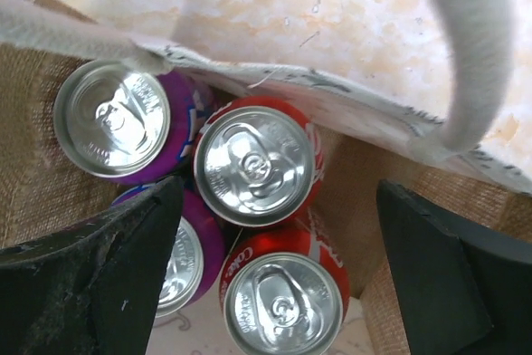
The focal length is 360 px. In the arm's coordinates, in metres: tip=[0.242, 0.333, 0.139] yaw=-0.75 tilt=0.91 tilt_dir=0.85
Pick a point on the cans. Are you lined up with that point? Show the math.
Cans: at (256, 163)
Where the gripper would land if lowered vertically: (281, 186)
Gap right in the image ~ -0.011 m
Gap up in the image ~ 0.010 m
Image right, in the arm's axes = (cos(yaw), sin(yaw)) = (cos(-0.75), sin(-0.75)) = (0.732, -0.682)
Image up, in the arm's axes = (-sin(yaw), cos(yaw)) = (0.682, 0.732)
Move = gap right * image right + gap up * image up = -0.011 * (0.732, -0.682) + 0.010 * (0.682, 0.732) = (-0.001, 0.015) m
New position = tip + move = (0.242, 0.333) + (-0.001, 0.015) = (0.241, 0.348) m
Distance to move = sqrt((-0.001)**2 + 0.015**2) = 0.015 m
Lined up (within 0.02 m)? 0.015 < 0.02, so yes
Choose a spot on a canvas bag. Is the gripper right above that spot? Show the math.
Canvas bag: at (41, 165)
Where the gripper would land if lowered vertically: (281, 186)
Gap right in the image ~ -0.104 m
Gap up in the image ~ 0.009 m
Image right, in the arm's axes = (cos(yaw), sin(yaw)) = (cos(-0.75), sin(-0.75)) = (0.732, -0.682)
Image up, in the arm's axes = (-sin(yaw), cos(yaw)) = (0.682, 0.732)
Move = gap right * image right + gap up * image up = -0.104 * (0.732, -0.682) + 0.009 * (0.682, 0.732) = (-0.070, 0.078) m
New position = tip + move = (0.242, 0.333) + (-0.070, 0.078) = (0.172, 0.411) m
Distance to move = sqrt((-0.070)**2 + 0.078**2) = 0.105 m
Lined up (within 0.02 m)? 0.105 >= 0.02, so no
